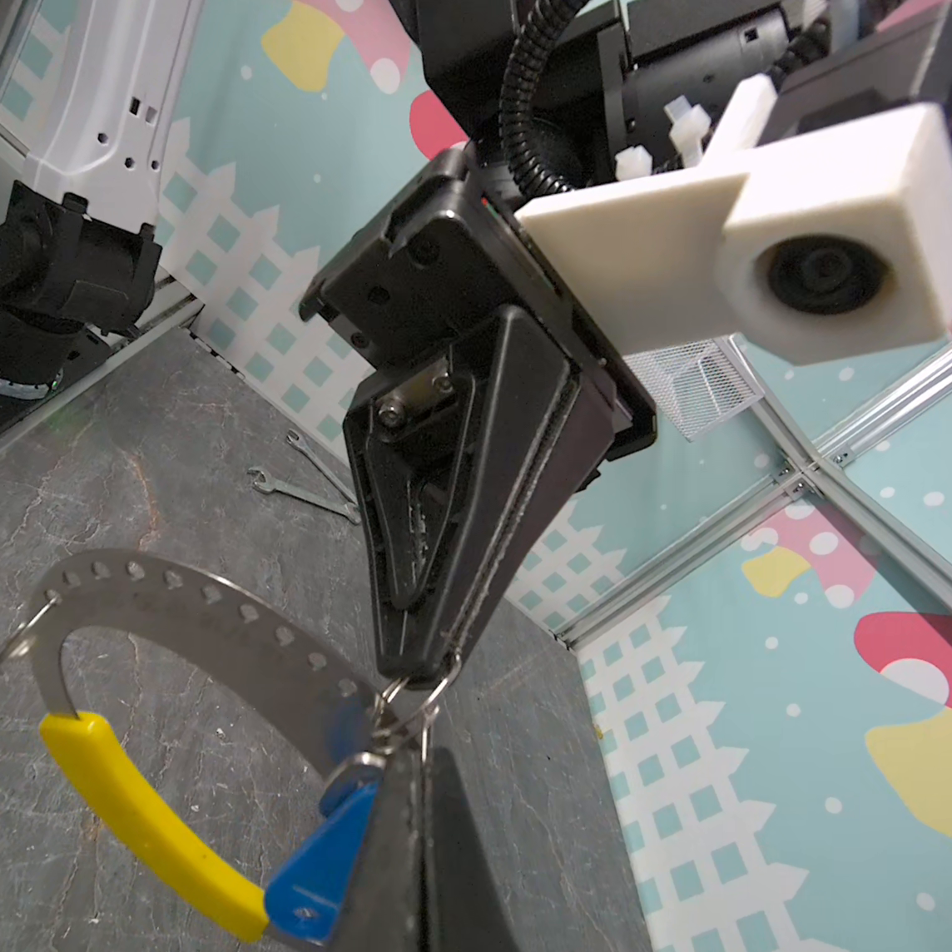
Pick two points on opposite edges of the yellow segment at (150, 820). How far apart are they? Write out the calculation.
Physical span ~ 5.9 cm
Edge pixels: (52, 714), (258, 938)
Apparent span = sqrt((258 - 52)**2 + (938 - 714)**2) = 304 px
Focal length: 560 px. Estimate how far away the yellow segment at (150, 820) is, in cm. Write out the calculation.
Depth = focal length * physical span / apparent span = 560 * 5.9 / 304 = 10.9 cm
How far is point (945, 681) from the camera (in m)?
0.538
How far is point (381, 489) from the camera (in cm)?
14.9
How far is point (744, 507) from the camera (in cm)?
79.7
